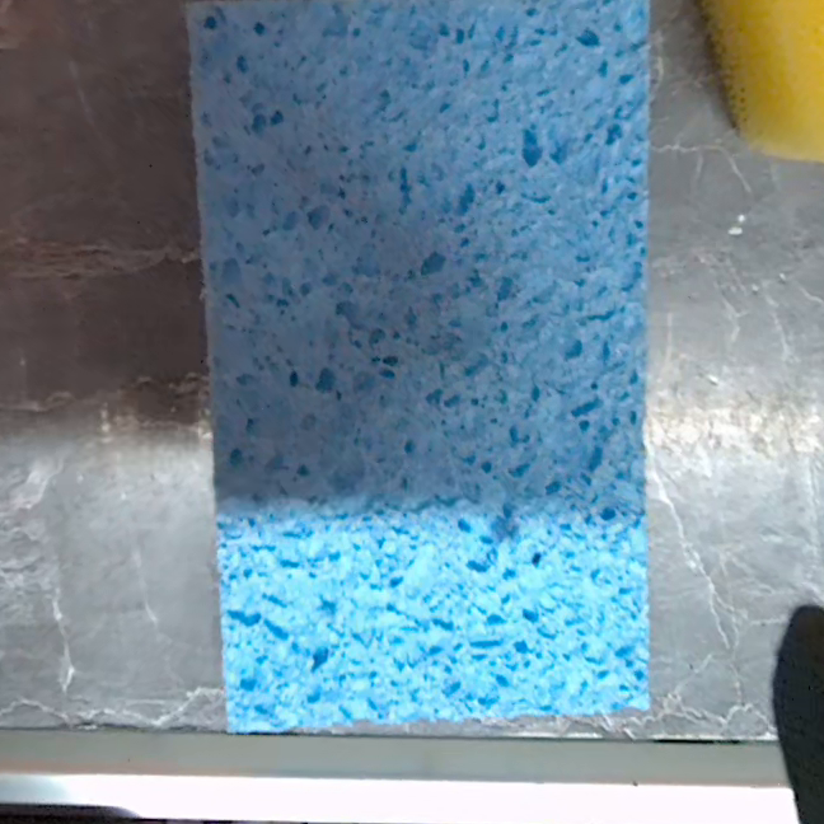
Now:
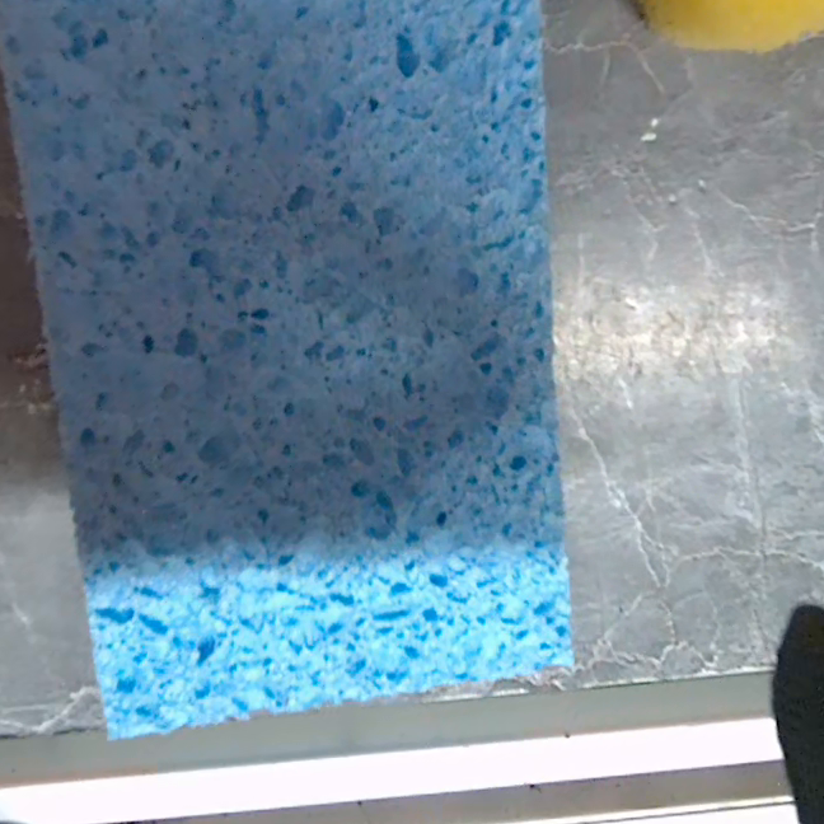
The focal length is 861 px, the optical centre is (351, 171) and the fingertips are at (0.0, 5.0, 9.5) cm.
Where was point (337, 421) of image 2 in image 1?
[450, 462]
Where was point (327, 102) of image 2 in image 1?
[461, 183]
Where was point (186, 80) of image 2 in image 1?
[344, 157]
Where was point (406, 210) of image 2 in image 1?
[522, 280]
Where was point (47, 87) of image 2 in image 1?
[230, 155]
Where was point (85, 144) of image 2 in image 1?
[257, 204]
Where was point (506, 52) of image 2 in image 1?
[617, 151]
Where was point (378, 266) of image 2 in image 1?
[495, 327]
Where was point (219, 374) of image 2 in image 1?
[351, 410]
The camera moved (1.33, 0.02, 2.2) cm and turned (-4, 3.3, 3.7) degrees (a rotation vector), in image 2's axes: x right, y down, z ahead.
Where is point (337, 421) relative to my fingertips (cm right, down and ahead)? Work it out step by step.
In image 1: (450, 462)
Lens distortion: small
Corrected for the turn = (450, 462) rotated by (4, -3.3, -3.7) degrees = (415, 390)
Disparity in x = 415 - 337 = 78 px
Pixels from centre = 415 - 351 = 64 px
Depth = (focal length * move right - pixels from centre * move ahead) / disparity = (861 * 1.33 - 64 * 2.2) / 78 = (1145.13 - 140.8) / 78 = 1004.33 / 78 = 12.9 cm
Right of the camera ~ -0.2 cm
Down from the camera ~ 3.5 cm
From the fingertips = (right, down, depth) - fingertips = (-0.2, 3.5, 12.9) - (0.0, 5.0, 9.5) = (-0.2, -1.5, 3.4) cm
Between the fingers? no
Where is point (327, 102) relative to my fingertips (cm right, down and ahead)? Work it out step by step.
In image 1: (461, 183)
Lens distortion: small
Corrected for the turn = (461, 183) rotated by (4, -3.3, -3.7) degrees = (410, 117)
Disparity in x = 410 - 327 = 83 px
Pixels from centre = 410 - 351 = 59 px
Depth = (focal length * move right - pixels from centre * move ahead) / disparity = (861 * 1.33 - 59 * 2.2) / 83 = (1145.13 - 129.8) / 83 = 1015.33 / 83 = 12.2 cm
Right of the camera = (x - centre x) * depth / focal length = (327 - 351) * 12.2 / 861 = -0.3 cm
Down from the camera = (y - centre y) * depth / focal length = (102 - 171) * 12.2 / 861 = -1.0 cm
From the fingertips = (right, down, depth) - fingertips = (-0.3, -1.0, 12.2) - (0.0, 5.0, 9.5) = (-0.3, -6.0, 2.7) cm
Between the fingers? no
